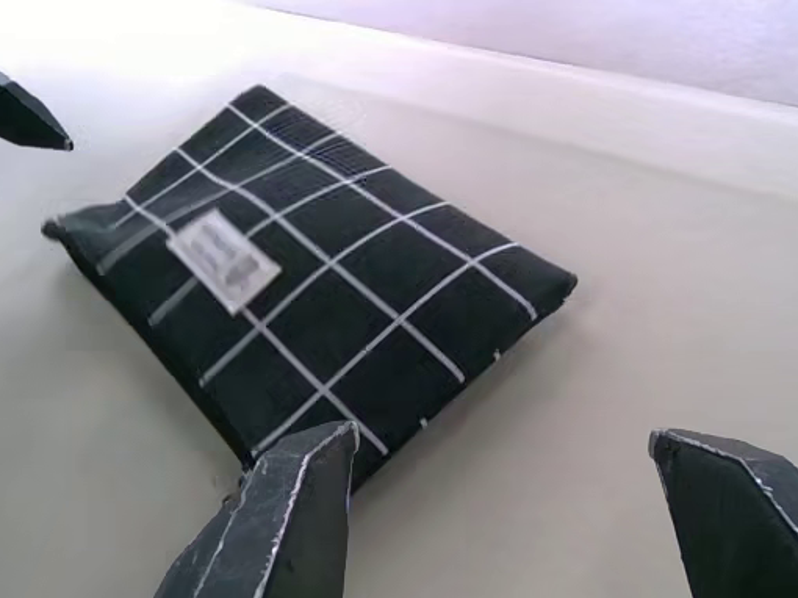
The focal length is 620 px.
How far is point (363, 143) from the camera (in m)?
0.296
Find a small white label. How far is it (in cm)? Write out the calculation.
Pixel: (210, 246)
Edge pixels: (200, 279), (246, 236)
Apparent size = √((246 − 200)² + (279 − 236)²) = 63 px
True size ≈ 2.5 cm
Distance from the camera = focal length × true size ÷ apparent size = 620 × 2.5 ÷ 63 = 24.6 cm
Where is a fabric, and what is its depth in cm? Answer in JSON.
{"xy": [398, 296], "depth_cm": 21.9}
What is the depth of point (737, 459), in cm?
7.7
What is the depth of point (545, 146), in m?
0.274
